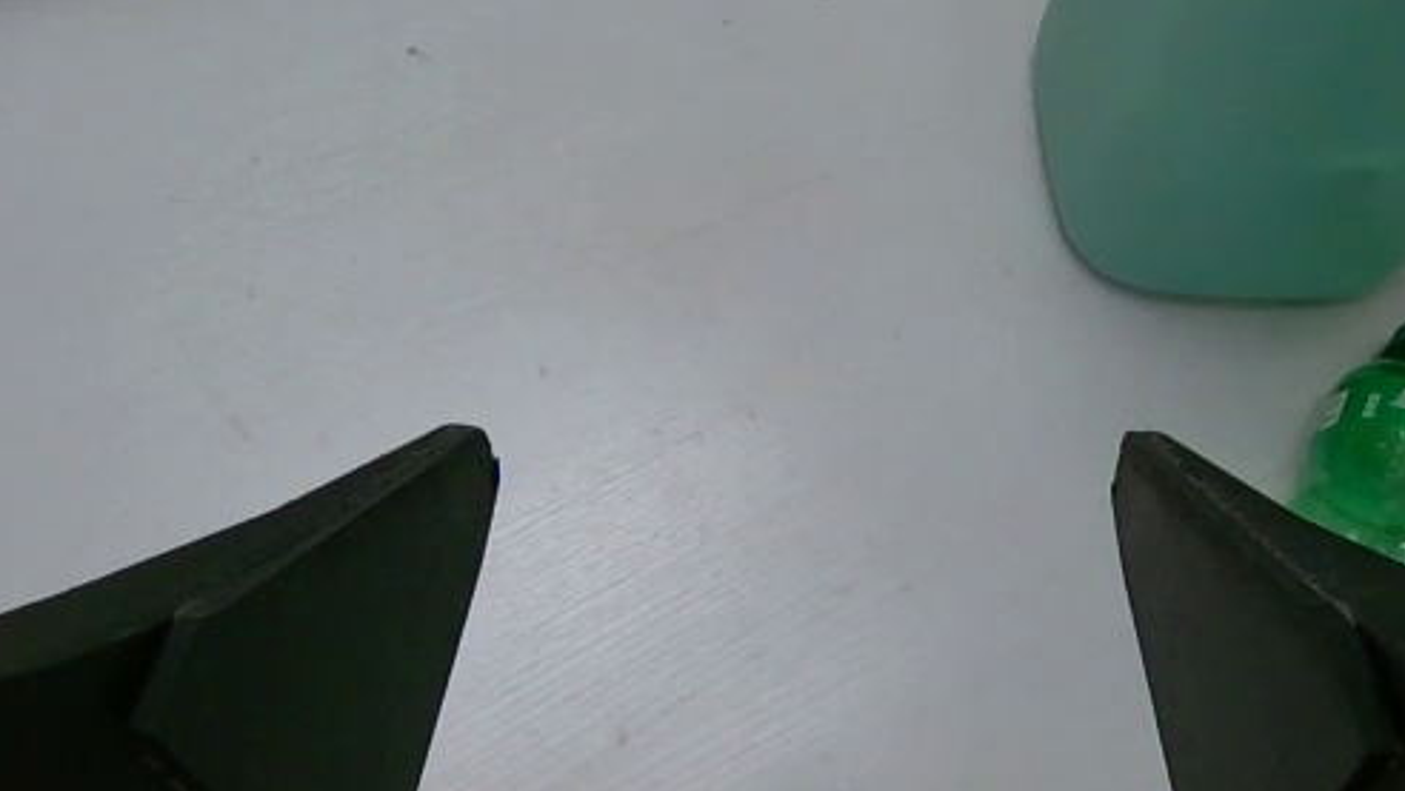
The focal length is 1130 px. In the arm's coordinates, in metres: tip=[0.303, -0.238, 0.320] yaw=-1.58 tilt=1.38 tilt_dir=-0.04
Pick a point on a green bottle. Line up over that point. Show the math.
Green bottle: at (1389, 446)
Going straight down, the gripper lands at: (672, 756)
Error right in the picture ≈ 0.278 m
Error up in the picture ≈ 0.119 m
Picture right, in the arm's axes = (cos(yaw), sin(yaw)) = (cos(-1.58), sin(-1.58)) = (-0.009, -1.000)
Picture up, in the arm's axes = (-sin(yaw), cos(yaw)) = (1.000, -0.009)
Move = error right × picture right + error up × picture up = 0.278 × (-0.009, -1.000) + 0.119 × (1.000, -0.009) = (0.116, -0.279) m
New position = tip + move = (0.303, -0.238) + (0.116, -0.279) = (0.419, -0.517) m
Length of the move = √(0.116² + (-0.279)²) = 0.302 m
Lined up before moving (within 0.02 m)? 0.302 ≥ 0.02, so no
